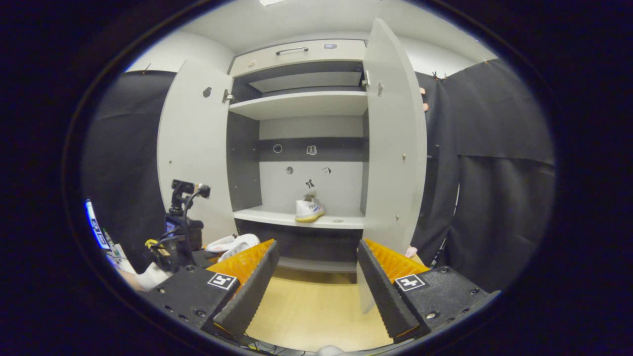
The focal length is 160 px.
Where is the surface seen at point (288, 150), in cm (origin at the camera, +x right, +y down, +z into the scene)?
(-13.9, -16.8, 71.8)

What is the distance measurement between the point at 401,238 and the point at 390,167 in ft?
0.45

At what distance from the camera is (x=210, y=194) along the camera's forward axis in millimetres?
409

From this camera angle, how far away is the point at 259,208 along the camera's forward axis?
0.66 metres

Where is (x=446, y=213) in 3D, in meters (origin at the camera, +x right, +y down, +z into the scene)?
(0.975, 0.275, 0.881)

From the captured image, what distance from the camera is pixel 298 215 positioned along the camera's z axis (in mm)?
485

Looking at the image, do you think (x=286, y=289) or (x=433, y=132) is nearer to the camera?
(x=286, y=289)

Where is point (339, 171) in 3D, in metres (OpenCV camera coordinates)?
(0.094, -0.050, 0.699)

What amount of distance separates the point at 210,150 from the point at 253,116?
30.3cm

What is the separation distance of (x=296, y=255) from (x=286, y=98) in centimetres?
64.3

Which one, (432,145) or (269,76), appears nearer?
(269,76)

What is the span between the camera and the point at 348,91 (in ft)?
1.27

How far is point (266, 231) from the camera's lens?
74.6 cm

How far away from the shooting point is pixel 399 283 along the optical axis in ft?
0.21

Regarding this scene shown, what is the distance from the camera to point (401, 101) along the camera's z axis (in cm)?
17.8

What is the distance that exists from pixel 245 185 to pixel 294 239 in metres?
0.35

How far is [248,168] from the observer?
2.126 feet

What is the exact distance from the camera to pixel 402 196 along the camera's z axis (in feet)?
0.67

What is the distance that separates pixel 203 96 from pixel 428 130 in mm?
1191

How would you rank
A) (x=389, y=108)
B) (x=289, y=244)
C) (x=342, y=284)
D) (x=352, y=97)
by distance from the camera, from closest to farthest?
(x=389, y=108)
(x=352, y=97)
(x=342, y=284)
(x=289, y=244)

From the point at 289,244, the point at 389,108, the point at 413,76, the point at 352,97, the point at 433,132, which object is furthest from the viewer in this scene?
the point at 433,132

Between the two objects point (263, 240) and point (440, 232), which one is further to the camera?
point (440, 232)
